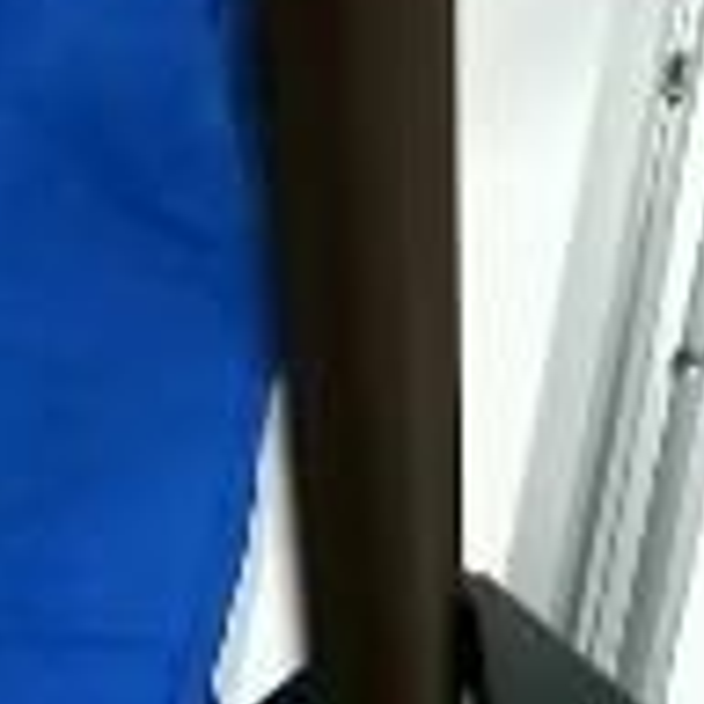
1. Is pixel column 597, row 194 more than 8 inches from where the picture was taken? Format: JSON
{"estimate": true}
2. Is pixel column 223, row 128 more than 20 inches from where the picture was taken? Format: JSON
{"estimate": false}
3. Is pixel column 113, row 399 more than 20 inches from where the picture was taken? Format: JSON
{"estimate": false}
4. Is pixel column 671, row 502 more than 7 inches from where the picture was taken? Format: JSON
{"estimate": true}
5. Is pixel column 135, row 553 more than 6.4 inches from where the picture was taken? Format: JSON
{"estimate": true}
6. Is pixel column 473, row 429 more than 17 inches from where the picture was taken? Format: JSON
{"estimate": false}
